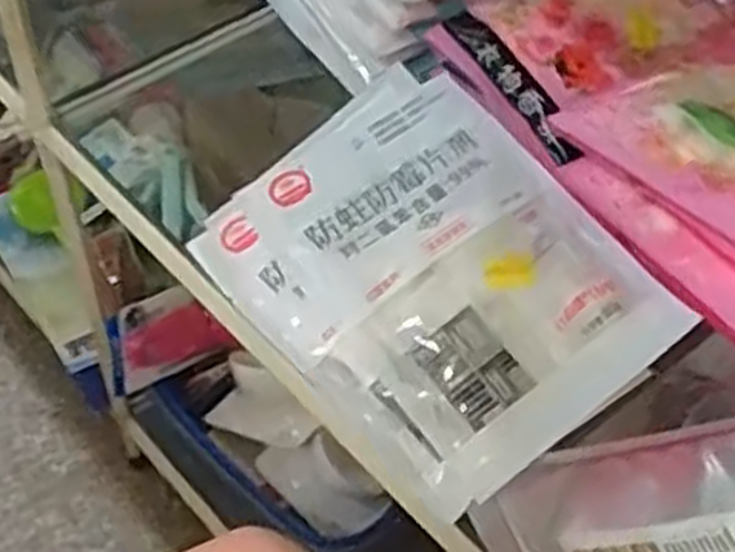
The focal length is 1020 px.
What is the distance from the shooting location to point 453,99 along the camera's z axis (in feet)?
1.749

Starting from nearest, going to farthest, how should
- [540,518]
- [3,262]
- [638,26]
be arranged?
[540,518], [638,26], [3,262]

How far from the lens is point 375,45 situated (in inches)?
25.65

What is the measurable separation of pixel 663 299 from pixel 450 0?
0.784ft

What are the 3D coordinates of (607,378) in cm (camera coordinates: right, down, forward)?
(10.8, 4.6, 46.1)

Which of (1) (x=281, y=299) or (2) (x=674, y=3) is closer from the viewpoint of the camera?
(1) (x=281, y=299)

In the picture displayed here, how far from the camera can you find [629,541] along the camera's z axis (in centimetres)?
45.1

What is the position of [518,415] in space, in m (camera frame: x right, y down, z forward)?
(0.067, 0.062, 0.452)

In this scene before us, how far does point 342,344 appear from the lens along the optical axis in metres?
0.479

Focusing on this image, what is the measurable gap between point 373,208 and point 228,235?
0.236 feet

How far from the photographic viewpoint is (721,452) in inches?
19.68

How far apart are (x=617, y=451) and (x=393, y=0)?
290mm

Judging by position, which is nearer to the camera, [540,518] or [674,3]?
[540,518]

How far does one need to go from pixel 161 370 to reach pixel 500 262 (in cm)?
42.4

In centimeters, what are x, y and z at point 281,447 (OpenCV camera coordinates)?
(-6.7, 13.4, 80.1)

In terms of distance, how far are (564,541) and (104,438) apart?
67.5cm

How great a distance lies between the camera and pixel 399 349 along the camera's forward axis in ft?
1.529

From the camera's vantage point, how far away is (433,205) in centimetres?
49.7

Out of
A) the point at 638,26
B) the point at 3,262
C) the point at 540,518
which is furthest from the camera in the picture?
the point at 3,262

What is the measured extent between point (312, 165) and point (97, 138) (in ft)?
2.107

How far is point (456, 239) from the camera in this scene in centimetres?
48.4

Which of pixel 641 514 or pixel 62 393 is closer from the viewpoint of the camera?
pixel 641 514

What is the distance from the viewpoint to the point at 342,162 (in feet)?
1.673
